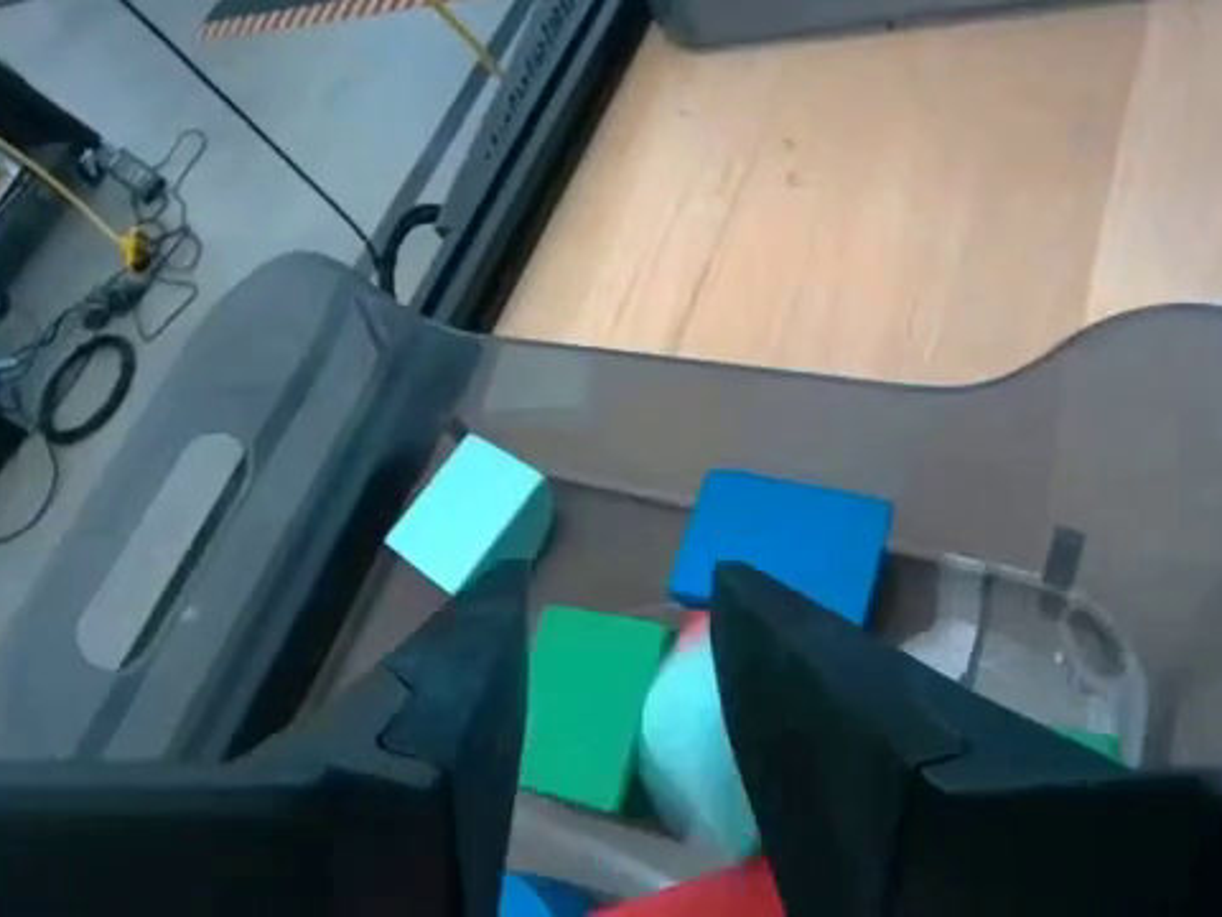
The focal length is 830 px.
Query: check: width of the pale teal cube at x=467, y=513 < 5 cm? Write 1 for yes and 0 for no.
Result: 1
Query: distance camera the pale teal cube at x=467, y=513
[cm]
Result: 20.3
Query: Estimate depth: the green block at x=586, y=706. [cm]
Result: 16.4
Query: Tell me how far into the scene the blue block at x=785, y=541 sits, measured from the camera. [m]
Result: 0.161
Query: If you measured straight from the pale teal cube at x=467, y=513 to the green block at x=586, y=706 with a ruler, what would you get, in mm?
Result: 60
